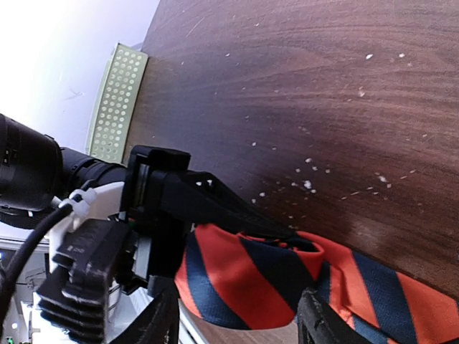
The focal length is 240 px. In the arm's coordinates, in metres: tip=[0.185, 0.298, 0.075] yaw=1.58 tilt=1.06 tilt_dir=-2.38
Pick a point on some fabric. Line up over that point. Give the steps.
Fabric: at (241, 282)
Where the gripper would land: (237, 300)
Error right in the picture ≈ -0.007 m
Error up in the picture ≈ 0.006 m
Picture right, in the arm's axes = (cos(yaw), sin(yaw)) = (cos(1.58), sin(1.58)) = (-0.009, 1.000)
Picture up, in the arm's axes = (-sin(yaw), cos(yaw)) = (-1.000, -0.009)
Move = error right * picture right + error up * picture up = -0.007 * (-0.009, 1.000) + 0.006 * (-1.000, -0.009) = (-0.006, -0.007) m
New position = tip + move = (0.185, 0.298) + (-0.006, -0.007) = (0.179, 0.291) m
Distance to move = sqrt((-0.006)^2 + (-0.007)^2) = 0.009 m
Lined up before the move (within 0.02 m)? 0.009 < 0.02, so yes
